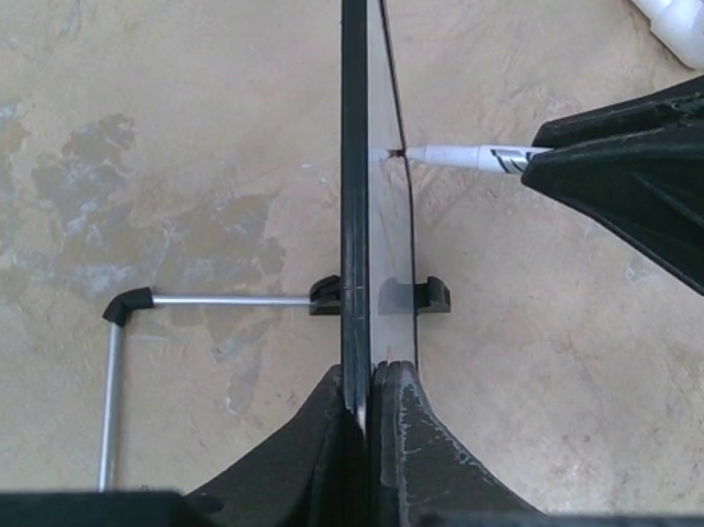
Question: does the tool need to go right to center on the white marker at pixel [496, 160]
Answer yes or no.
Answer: yes

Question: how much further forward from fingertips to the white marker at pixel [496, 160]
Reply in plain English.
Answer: The forward distance from the fingertips along the gripper's axis to the white marker at pixel [496, 160] is 0.106 meters.

